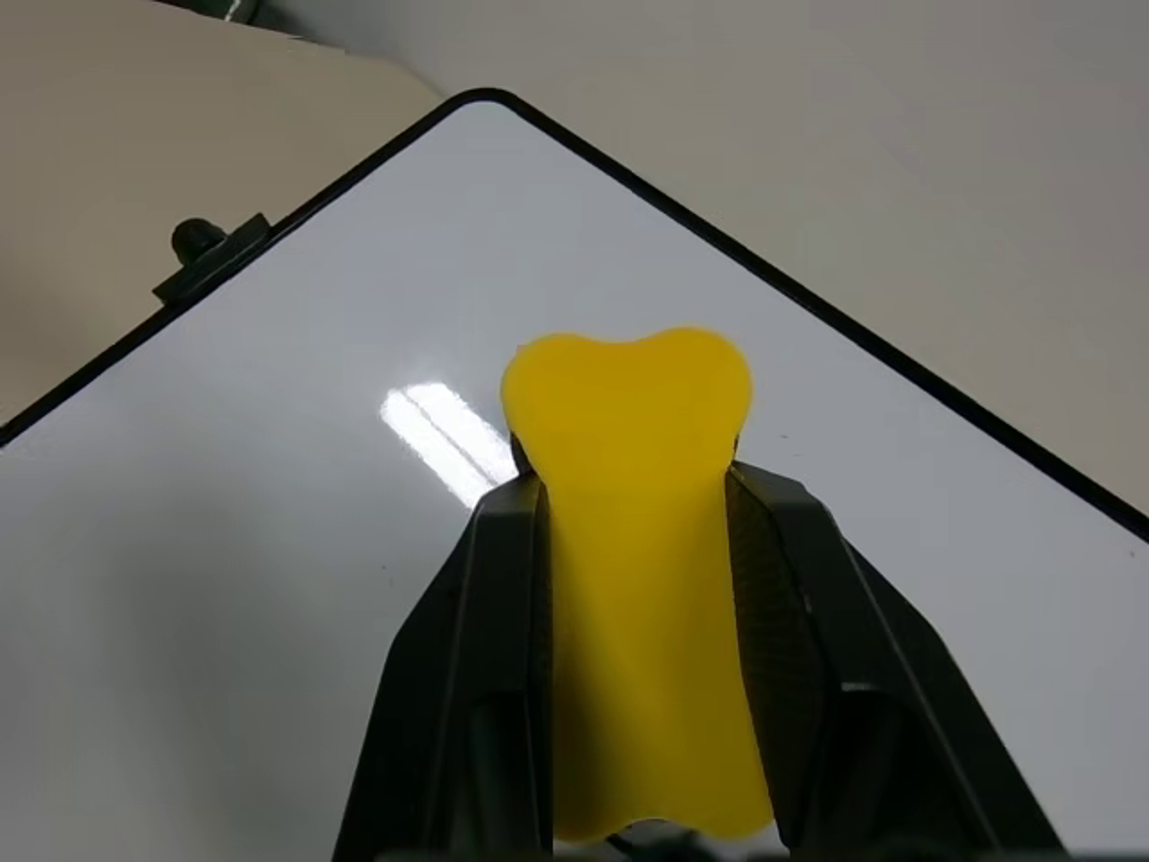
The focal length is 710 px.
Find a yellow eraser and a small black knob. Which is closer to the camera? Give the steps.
Yellow eraser: pixel (632, 539), depth ~ 9.4 cm
Small black knob: pixel (196, 236), depth ~ 17.3 cm
Depths: 9.4 < 17.3
Closer to the camera: yellow eraser
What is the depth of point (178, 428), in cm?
15.7
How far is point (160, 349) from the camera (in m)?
0.165
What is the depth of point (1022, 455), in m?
0.147
